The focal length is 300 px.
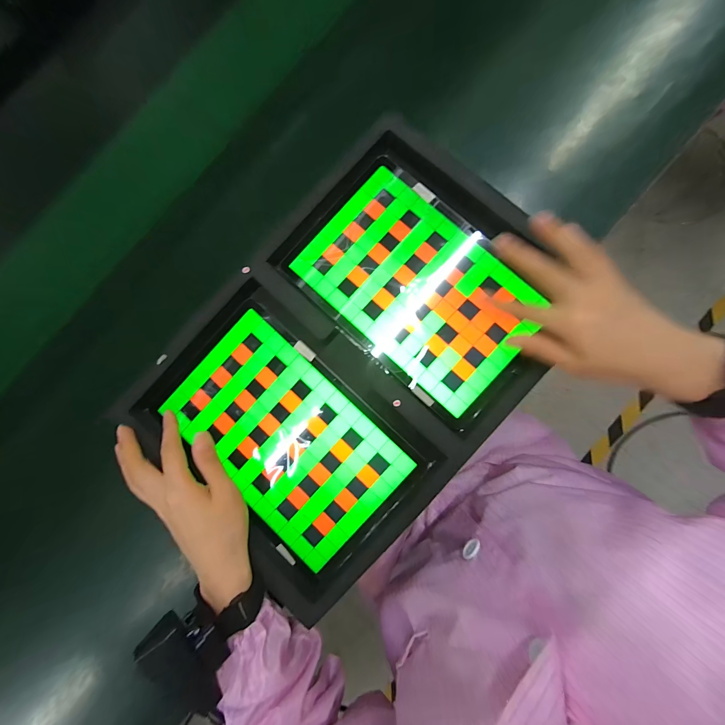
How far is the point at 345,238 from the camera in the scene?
0.323 m

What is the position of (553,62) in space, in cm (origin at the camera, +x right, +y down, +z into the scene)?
(48.7, -76.4, 77.8)

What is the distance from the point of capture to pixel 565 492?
258mm

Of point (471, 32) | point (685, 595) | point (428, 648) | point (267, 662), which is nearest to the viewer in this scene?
point (685, 595)

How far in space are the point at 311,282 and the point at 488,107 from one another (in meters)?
1.071

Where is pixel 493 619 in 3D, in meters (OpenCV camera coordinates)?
(0.086, 0.170, 0.202)

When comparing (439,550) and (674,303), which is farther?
(674,303)

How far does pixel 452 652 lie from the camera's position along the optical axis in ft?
0.661

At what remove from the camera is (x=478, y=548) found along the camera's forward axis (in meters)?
0.263

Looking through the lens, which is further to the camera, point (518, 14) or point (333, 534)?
point (518, 14)

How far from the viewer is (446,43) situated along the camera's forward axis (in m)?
0.508

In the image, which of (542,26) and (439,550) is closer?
(439,550)

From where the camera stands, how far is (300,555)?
0.998 feet

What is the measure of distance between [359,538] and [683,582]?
23.2 centimetres

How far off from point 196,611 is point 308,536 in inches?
4.15

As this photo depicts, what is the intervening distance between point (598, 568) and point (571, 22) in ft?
3.692

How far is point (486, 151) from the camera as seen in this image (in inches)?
40.42

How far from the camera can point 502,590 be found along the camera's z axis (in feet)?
0.699

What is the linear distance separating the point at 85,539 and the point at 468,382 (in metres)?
0.725

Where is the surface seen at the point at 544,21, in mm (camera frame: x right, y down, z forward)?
(450, -844, 755)

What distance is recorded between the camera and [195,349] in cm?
31.9

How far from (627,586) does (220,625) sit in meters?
0.283

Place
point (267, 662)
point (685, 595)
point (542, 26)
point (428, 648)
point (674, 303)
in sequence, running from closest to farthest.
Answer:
point (685, 595)
point (428, 648)
point (267, 662)
point (542, 26)
point (674, 303)
